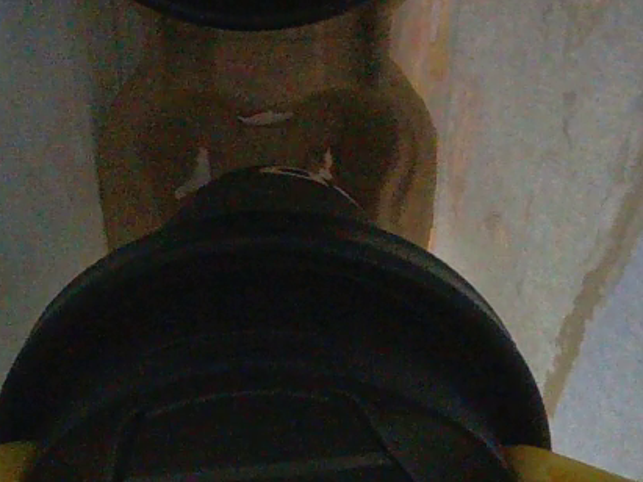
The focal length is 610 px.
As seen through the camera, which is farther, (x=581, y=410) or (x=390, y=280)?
(x=581, y=410)

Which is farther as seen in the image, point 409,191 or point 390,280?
point 409,191

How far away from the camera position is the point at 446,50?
0.589 feet

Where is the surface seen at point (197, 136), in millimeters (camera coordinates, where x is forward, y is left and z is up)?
(194, 40, 33)

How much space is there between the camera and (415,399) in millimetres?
72

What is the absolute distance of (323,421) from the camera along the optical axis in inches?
2.79

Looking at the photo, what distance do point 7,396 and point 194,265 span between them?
3.5 cm

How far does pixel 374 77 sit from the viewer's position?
0.607 feet

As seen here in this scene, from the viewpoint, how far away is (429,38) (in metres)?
0.185

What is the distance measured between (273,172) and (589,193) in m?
0.070

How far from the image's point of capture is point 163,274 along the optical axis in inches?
3.13

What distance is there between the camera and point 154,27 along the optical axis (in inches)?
6.81

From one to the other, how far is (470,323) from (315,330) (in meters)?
0.024

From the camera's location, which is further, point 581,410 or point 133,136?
point 133,136

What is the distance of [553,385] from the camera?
0.141 metres

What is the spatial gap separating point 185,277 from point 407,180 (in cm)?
12.5

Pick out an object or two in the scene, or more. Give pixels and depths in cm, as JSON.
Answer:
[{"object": "takeout coffee", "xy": [271, 462], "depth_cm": 7.2}]

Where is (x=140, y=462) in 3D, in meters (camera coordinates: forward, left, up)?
(0.070, 0.022, -0.027)
